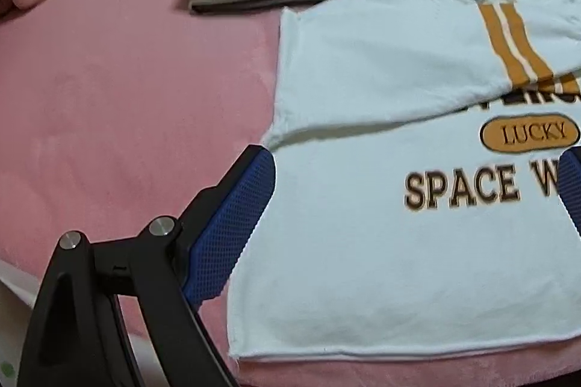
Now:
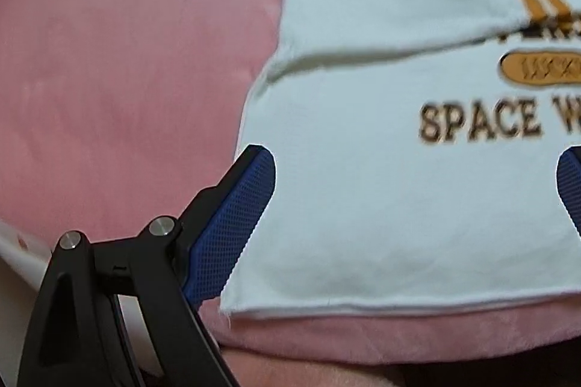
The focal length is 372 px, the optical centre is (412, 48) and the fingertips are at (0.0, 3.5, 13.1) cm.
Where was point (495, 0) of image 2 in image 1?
[478, 67]
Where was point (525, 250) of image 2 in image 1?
[501, 305]
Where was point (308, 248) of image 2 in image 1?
[307, 305]
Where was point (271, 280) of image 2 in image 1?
[275, 331]
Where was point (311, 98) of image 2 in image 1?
[305, 170]
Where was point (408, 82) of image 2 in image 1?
[394, 151]
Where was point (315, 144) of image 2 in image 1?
[310, 212]
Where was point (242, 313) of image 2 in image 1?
[249, 358]
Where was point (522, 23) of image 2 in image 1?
[504, 89]
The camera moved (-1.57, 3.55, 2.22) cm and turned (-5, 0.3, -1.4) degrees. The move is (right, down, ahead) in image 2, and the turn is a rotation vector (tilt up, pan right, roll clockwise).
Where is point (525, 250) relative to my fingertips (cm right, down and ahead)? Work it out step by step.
Match in image 1: (501, 305)
Lens distortion: significant, but it mostly cancels in the depth
Without the rotation = (501, 305) rotated by (5, -0.3, 1.4) degrees = (489, 261)
Shift in x = 489 - 525 = -36 px
Pixels from centre = 489 - 412 = 77 px
Depth = (focal length * move right - pixels from centre * move ahead) / shift = (372 * (-1.57) - 77 * 2.22) / (-36) = (-584.04 - 170.94) / (-36) = -754.98 / (-36) = 21.0 cm
Right of the camera ~ 7.4 cm
Down from the camera ~ 13.3 cm
From the fingertips = (right, down, depth) - fingertips = (7.4, 13.3, 21.0) - (0.0, 3.5, 13.1) = (7.4, 9.8, 7.9) cm
Between the fingers? no
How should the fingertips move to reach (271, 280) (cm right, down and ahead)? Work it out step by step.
Match in image 1: (275, 331)
Lens distortion: too large to triangulate
Estimated depth ~ 19.0 cm
Right of the camera ~ -8.9 cm
Down from the camera ~ 14.8 cm
From the fingertips = (right, down, depth) - fingertips = (-8.9, 14.8, 19.0) - (0.0, 3.5, 13.1) = (-8.9, 11.3, 5.9) cm
Between the fingers? no
